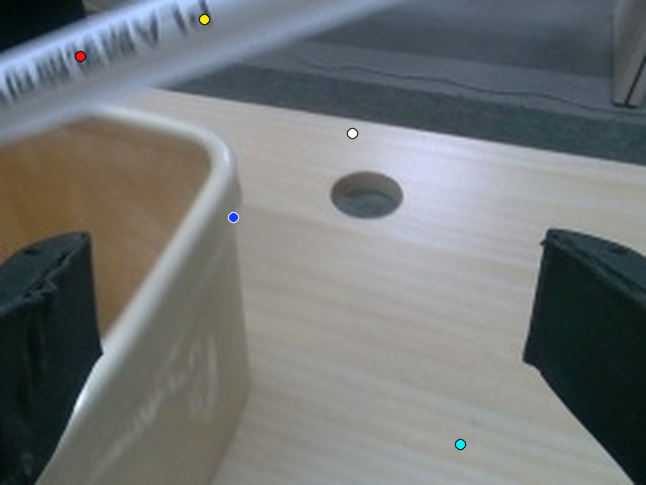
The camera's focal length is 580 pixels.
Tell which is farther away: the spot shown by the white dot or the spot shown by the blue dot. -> spot shown by the white dot
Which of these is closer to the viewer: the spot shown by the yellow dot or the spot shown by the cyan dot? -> spot shown by the yellow dot
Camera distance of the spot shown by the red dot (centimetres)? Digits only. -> 12.4
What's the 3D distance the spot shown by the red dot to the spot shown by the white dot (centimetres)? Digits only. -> 35.4
